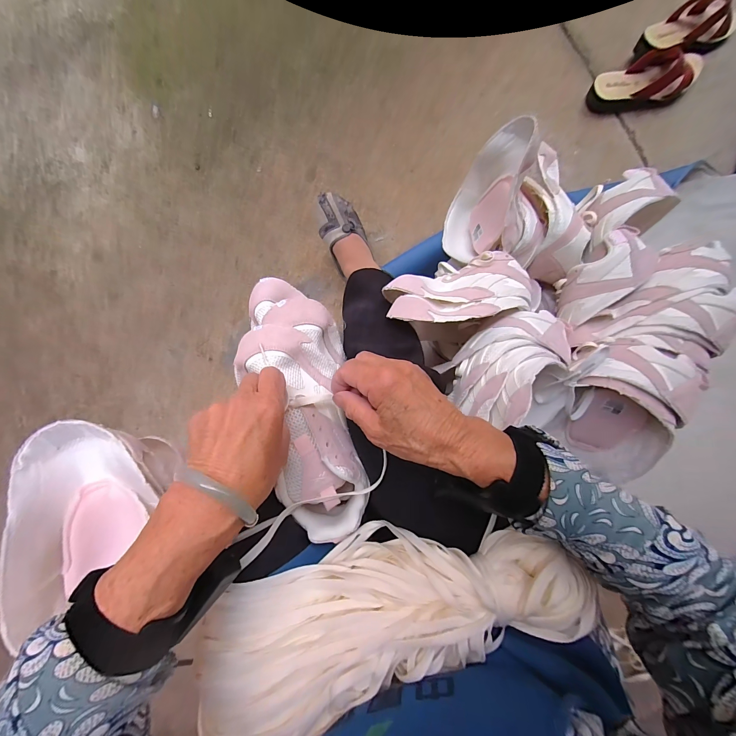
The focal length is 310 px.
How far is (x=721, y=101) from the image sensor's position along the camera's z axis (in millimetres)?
721

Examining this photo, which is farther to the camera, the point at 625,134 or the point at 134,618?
the point at 625,134

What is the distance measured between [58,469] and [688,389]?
71.9 cm

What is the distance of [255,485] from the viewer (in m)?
0.228

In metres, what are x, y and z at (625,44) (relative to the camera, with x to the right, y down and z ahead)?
(0.607, -0.761, 0.739)

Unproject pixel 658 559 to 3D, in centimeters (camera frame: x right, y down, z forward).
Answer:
(18.1, 11.9, 19.5)

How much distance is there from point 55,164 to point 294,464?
1074mm

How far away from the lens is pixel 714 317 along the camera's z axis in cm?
41.1

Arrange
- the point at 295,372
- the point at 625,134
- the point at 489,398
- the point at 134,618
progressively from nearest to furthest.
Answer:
the point at 134,618
the point at 295,372
the point at 489,398
the point at 625,134

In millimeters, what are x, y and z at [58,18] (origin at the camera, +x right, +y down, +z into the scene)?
(-824, -929, 834)

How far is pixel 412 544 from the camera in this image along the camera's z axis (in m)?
0.293

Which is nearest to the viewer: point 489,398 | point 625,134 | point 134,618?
point 134,618

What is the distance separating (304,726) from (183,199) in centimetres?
96.8

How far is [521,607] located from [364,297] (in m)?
0.424

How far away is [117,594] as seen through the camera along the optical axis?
189mm

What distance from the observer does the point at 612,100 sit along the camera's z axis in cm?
70.3

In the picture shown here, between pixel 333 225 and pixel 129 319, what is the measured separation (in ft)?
1.818

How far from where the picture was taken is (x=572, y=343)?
1.566 feet

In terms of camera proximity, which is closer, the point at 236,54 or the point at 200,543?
the point at 200,543

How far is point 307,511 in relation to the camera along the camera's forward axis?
34.9 cm

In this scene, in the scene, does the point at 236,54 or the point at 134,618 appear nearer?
the point at 134,618

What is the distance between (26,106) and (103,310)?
601 millimetres

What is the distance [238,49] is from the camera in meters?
0.789
